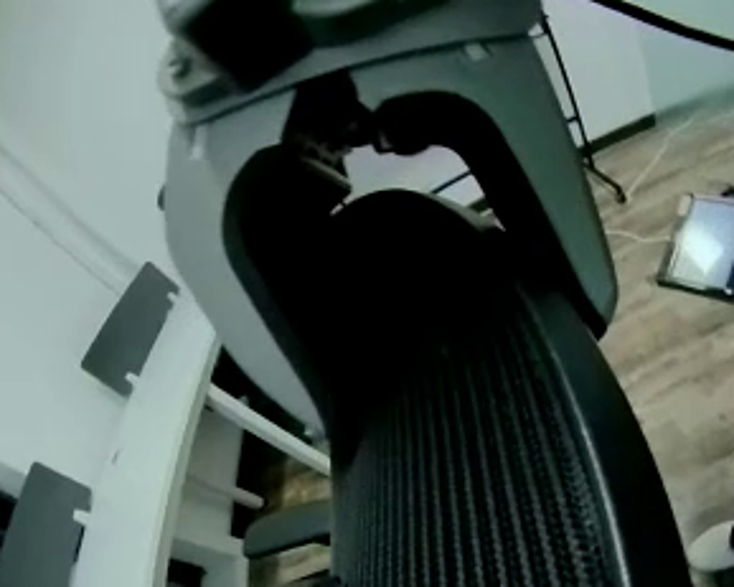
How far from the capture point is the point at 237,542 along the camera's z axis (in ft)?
5.44

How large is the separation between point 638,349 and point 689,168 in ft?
3.76

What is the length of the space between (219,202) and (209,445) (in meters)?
2.09

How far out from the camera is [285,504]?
1.72m

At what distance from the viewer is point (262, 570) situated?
5.133 ft

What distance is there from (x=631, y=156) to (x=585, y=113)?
348 millimetres

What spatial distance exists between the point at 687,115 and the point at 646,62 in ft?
1.35

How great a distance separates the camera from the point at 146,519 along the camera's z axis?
866 millimetres

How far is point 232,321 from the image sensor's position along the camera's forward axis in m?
0.12

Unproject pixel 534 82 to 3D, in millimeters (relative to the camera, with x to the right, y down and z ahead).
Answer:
(44, -64, 103)

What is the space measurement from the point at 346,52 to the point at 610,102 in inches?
94.15

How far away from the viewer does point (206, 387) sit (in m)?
1.27

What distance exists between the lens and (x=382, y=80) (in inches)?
4.27

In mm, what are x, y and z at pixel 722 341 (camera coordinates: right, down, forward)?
(1142, 93, 906)

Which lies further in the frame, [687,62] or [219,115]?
[687,62]

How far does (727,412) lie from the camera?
2.498ft

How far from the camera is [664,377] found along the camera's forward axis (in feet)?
3.20

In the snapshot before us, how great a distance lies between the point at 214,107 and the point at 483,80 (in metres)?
0.08

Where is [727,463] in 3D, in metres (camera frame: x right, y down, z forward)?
(0.979, 0.426, 0.674)
